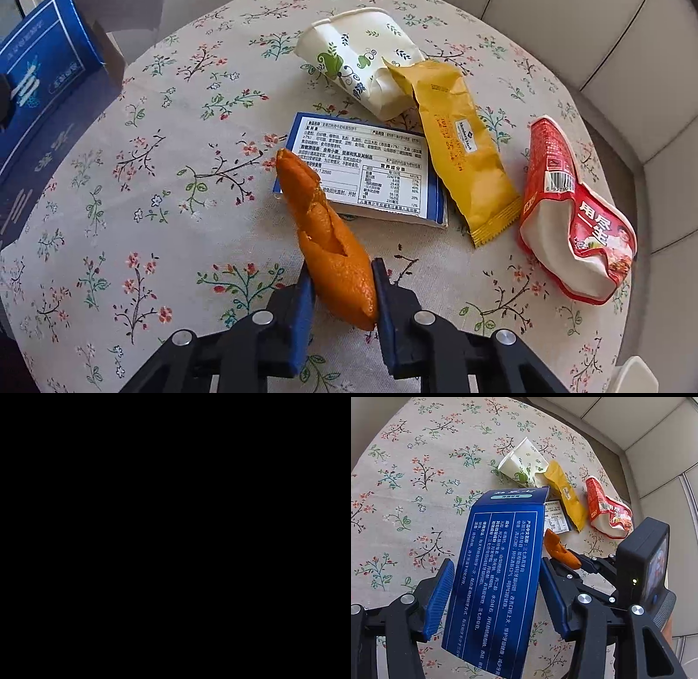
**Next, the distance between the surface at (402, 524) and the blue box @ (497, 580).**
17.3cm

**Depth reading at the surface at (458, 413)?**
28.9cm

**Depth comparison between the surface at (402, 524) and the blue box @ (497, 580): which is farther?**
the surface at (402, 524)

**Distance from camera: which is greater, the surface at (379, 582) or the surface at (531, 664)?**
the surface at (531, 664)

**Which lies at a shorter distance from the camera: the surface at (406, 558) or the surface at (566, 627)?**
the surface at (566, 627)

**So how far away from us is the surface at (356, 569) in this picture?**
16.1cm

